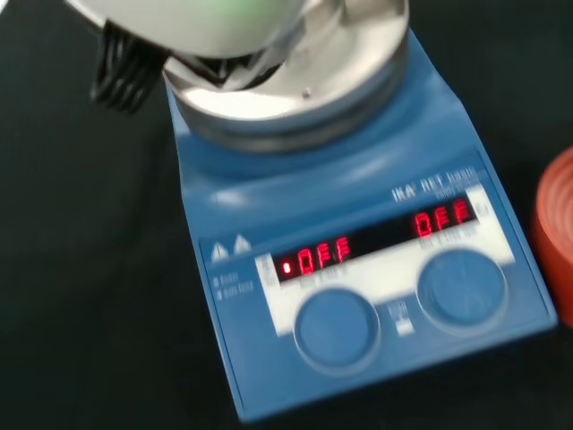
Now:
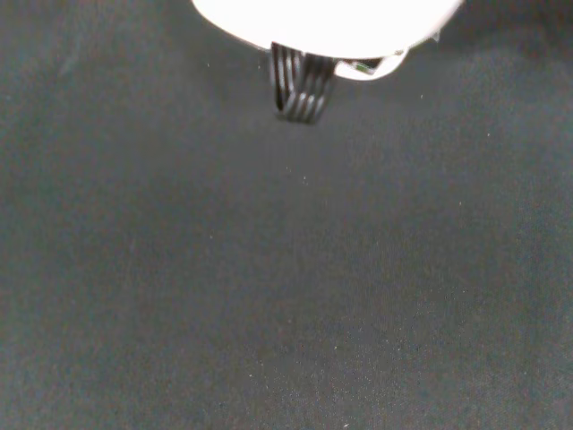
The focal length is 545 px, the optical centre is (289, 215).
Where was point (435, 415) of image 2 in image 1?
out of view
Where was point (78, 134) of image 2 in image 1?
out of view
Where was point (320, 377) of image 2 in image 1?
out of view
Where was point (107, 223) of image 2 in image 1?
out of view
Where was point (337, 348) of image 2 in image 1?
out of view
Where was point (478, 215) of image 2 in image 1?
out of view
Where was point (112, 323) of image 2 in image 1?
out of view
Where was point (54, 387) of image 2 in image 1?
out of view
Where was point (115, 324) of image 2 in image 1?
out of view
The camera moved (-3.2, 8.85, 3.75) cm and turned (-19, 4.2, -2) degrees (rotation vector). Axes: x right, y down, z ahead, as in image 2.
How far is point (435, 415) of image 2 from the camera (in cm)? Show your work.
Match in image 1: out of view, so can't triangulate
Depth by eye ~ 22.7 cm
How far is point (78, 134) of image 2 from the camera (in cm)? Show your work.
Match in image 1: out of view, so can't triangulate
Depth by eye ~ 27.4 cm
